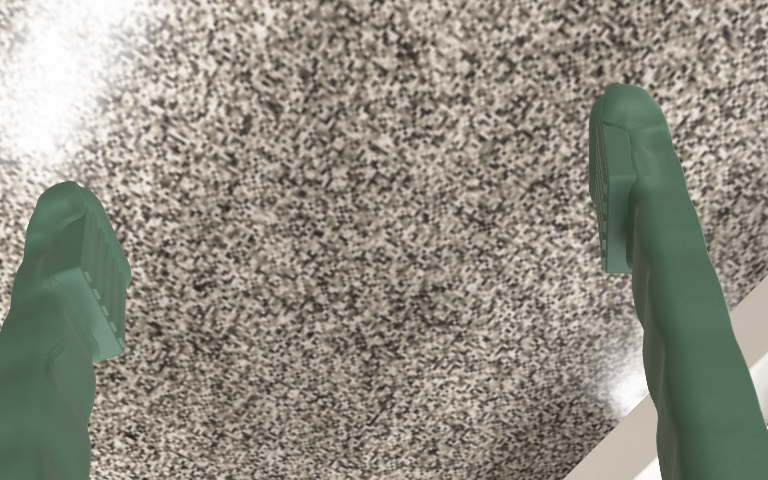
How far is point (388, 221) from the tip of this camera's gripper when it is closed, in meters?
1.007

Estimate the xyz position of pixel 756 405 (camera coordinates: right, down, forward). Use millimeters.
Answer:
(48, 21, 85)

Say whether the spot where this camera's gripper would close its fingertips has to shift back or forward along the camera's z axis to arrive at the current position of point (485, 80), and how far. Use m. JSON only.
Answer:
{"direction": "forward", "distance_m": 0.912}

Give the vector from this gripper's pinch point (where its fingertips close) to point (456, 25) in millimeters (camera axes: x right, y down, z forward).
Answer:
(124, -326, 874)

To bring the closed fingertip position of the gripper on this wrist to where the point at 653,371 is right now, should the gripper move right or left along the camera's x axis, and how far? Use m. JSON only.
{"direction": "right", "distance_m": 0.054}

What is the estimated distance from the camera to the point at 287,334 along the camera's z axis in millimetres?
1270

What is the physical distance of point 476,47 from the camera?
1.066m

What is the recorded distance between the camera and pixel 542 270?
1236mm

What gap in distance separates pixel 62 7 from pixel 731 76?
107.9 centimetres

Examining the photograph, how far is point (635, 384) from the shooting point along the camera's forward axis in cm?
135.2

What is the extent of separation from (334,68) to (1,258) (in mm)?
687

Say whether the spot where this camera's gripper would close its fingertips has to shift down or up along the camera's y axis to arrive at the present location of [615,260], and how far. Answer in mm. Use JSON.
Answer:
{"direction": "down", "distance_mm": 19}

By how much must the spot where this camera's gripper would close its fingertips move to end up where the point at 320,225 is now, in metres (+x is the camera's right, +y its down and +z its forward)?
(-0.104, -0.012, 1.005)

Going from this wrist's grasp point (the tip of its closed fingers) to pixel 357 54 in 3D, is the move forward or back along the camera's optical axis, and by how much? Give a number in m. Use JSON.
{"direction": "forward", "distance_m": 0.886}

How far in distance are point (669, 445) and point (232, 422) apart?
1.350 metres

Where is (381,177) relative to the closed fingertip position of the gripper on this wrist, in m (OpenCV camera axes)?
(0.005, -0.094, 0.973)

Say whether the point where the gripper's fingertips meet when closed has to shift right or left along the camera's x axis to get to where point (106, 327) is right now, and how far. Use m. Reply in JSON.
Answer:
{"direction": "left", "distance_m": 0.053}

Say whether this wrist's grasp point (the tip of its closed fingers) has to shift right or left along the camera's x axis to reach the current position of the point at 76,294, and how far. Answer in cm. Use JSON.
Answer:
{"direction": "left", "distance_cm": 5.6}

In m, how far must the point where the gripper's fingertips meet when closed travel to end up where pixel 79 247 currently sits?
0.067

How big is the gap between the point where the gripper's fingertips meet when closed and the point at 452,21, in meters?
0.940
